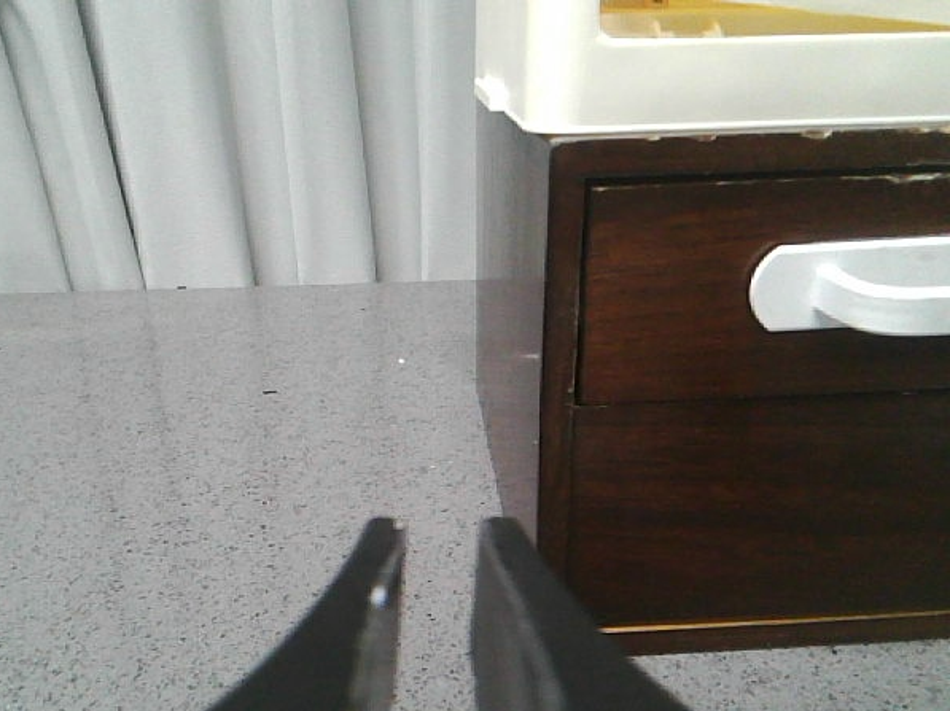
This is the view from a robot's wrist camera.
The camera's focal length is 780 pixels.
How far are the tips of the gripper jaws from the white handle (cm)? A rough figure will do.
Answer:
Roughly 19 centimetres
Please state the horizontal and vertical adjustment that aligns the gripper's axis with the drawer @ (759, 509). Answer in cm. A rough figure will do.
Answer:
Right 12 centimetres, down 9 centimetres
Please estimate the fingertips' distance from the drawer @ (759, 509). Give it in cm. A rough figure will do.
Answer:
Roughly 22 centimetres
